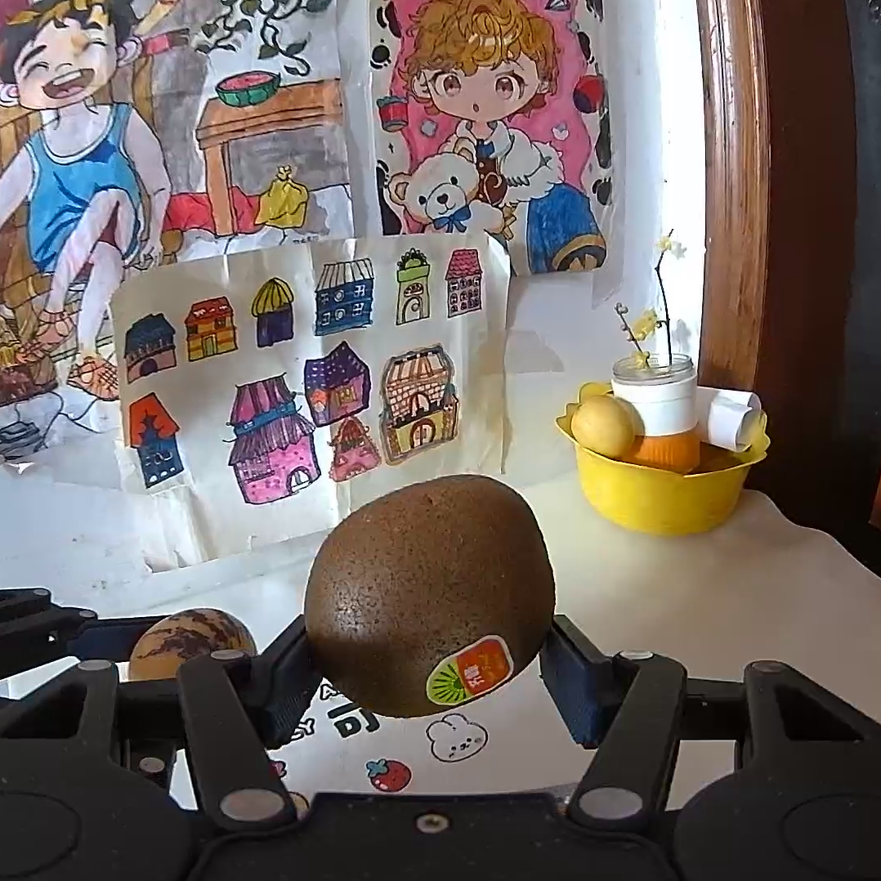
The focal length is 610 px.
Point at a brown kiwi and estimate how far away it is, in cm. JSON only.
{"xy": [431, 593], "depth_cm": 11.4}
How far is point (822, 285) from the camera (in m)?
0.586
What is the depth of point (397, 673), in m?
0.114
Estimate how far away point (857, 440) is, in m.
0.674
